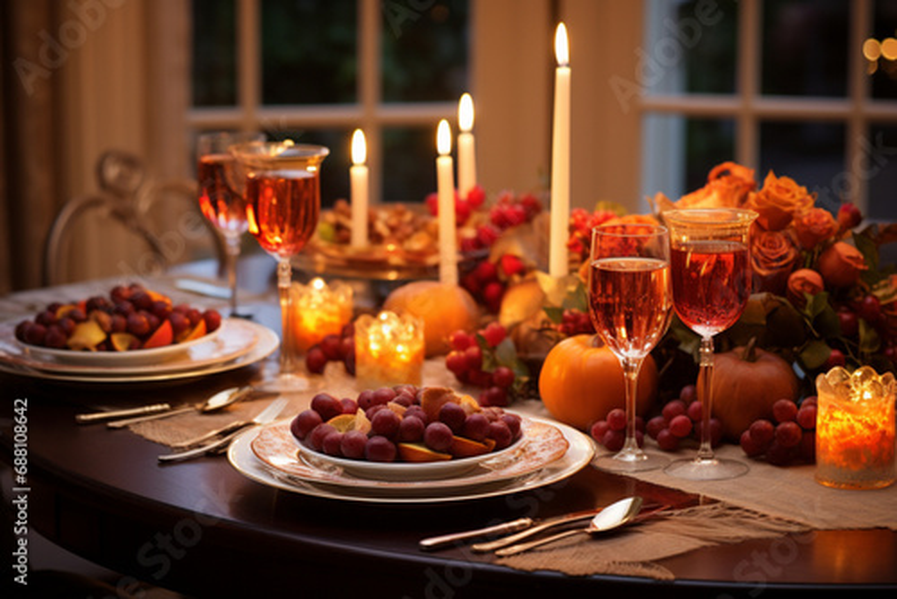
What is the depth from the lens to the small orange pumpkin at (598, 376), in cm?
174.5
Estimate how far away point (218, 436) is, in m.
1.724
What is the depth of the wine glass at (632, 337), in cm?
160.0
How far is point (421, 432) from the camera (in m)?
1.549
